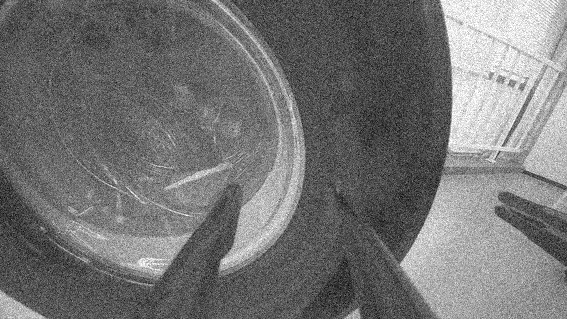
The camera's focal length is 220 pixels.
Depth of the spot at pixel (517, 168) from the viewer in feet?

4.7

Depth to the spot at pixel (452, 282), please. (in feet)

2.2

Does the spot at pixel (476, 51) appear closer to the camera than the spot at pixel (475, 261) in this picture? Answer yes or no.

no

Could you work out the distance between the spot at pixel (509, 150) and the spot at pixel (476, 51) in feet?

2.5

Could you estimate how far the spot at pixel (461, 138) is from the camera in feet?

5.0

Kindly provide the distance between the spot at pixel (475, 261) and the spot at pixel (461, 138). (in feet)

3.6

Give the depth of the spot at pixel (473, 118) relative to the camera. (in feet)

5.0

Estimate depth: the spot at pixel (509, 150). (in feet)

4.9

